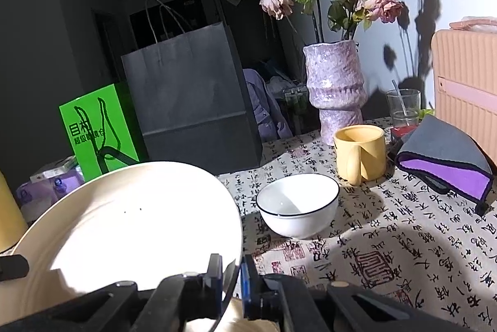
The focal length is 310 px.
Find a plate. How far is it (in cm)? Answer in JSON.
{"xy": [122, 233], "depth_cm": 21.9}
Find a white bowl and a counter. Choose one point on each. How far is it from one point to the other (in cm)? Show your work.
White bowl: at (296, 205), depth: about 46.2 cm
Counter: at (434, 263), depth: about 29.0 cm
Difference across the image: about 15.0 cm
Depth difference = 46.2 - 29.0 = 17.2 cm
Straight-line distance = sqrt(difference across the image^2 + depth difference^2) = sqrt(15.0^2 + 17.2^2) = 22.8 cm
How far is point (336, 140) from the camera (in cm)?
51.7
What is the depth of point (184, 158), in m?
0.705
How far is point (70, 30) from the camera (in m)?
2.397
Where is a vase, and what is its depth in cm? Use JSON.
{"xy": [335, 87], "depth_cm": 61.1}
